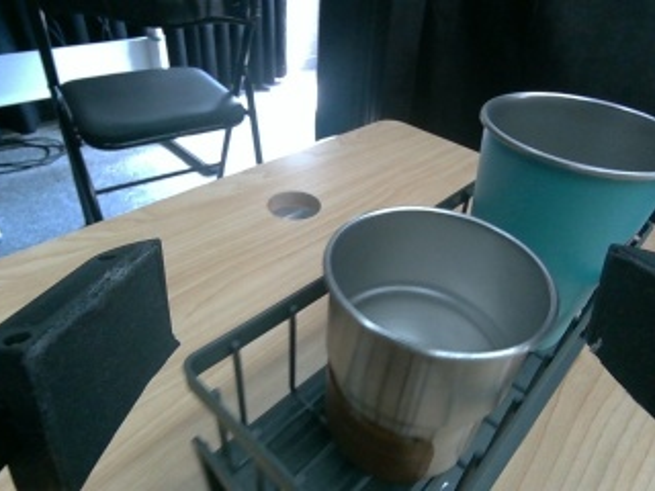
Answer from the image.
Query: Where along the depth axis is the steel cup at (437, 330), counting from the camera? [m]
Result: Roughly 0.184 metres
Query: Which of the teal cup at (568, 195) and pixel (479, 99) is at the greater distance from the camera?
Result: Pixel (479, 99)
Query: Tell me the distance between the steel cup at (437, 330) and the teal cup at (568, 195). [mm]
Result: Roughly 73 millimetres
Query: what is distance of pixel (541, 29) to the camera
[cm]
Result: Roughly 117.1 centimetres
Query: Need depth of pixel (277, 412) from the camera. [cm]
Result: Roughly 20.3 centimetres
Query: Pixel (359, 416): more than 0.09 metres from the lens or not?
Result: Yep
